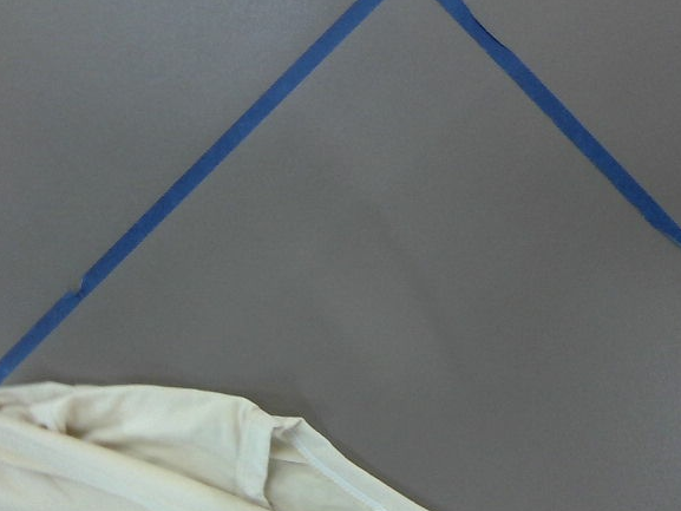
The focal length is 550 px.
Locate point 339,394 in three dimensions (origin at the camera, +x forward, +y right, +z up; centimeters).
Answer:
(30.7, -0.1, -7.8)

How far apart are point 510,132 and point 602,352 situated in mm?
128

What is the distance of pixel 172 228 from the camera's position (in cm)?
30.6

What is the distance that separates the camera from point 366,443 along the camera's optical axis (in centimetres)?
30.6

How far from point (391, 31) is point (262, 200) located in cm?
11.6

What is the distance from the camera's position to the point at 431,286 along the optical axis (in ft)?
0.990

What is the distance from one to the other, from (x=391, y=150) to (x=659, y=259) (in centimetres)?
15.3

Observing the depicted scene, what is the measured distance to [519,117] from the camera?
0.293 metres

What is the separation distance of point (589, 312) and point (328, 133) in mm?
172

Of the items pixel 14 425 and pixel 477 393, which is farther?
pixel 14 425

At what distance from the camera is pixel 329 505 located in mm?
308

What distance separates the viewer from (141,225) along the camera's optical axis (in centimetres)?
30.9

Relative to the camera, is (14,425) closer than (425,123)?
No

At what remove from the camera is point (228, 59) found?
30.5 centimetres

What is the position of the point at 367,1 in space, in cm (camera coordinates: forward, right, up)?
(29.8, 1.5, 13.8)

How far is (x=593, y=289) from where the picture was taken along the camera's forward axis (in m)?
0.294

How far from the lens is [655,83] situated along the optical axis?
0.937 ft

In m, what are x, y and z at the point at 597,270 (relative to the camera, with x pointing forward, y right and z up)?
(0.294, 0.138, -0.008)

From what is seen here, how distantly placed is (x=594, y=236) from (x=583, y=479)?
13.3cm

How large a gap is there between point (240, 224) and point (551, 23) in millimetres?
199
